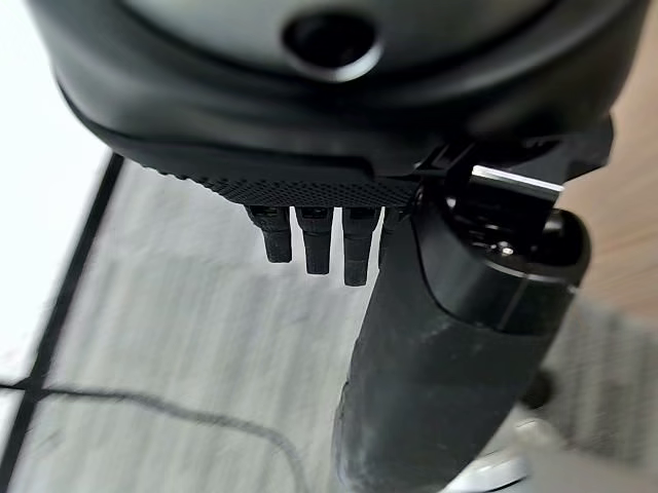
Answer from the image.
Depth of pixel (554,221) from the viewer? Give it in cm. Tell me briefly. In this image, the depth of pixel (554,221) is roughly 6.1 centimeters.
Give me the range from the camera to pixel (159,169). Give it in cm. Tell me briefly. In camera coordinates, pixel (159,169) has a depth of 6.4 centimeters.
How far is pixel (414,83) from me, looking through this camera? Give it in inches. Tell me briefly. Pixel (414,83) is at a depth of 1.8 inches.
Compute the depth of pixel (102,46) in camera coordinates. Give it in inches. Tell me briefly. Pixel (102,46) sits 1.7 inches from the camera.
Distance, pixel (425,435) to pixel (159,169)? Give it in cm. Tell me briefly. The Euclidean distance from pixel (425,435) to pixel (159,169) measures 8.3 centimeters.
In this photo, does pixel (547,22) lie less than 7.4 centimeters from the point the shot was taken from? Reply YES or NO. YES
